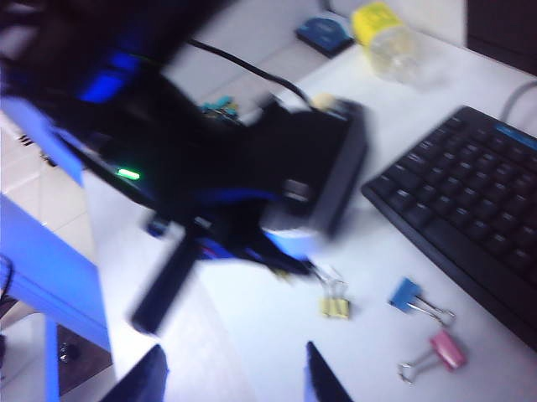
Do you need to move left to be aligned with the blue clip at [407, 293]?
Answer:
nope
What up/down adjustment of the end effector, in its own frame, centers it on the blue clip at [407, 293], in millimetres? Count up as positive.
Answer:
-158
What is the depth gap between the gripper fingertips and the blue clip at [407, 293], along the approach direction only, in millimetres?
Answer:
177
